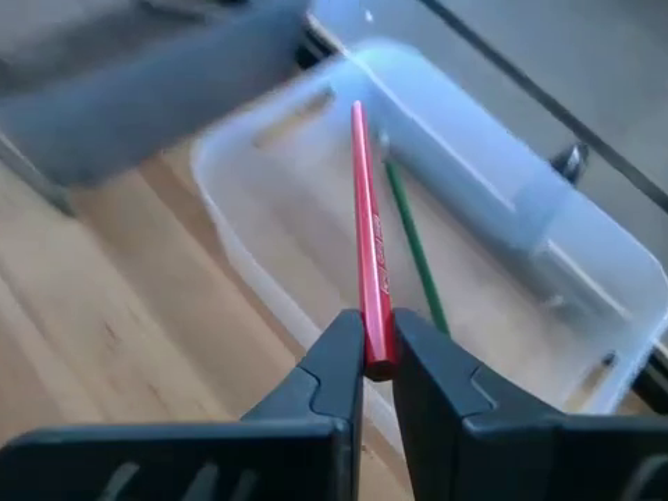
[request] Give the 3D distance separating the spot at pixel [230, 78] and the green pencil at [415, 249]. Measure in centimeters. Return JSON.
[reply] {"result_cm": 15.3}
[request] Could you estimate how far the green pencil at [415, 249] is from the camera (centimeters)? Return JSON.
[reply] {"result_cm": 27.6}
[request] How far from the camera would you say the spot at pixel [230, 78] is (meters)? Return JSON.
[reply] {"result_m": 0.272}
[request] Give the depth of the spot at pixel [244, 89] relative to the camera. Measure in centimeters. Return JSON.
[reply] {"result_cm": 29.1}
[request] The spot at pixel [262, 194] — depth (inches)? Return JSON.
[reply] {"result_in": 11.1}
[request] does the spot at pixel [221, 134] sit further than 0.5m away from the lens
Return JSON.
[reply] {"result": false}
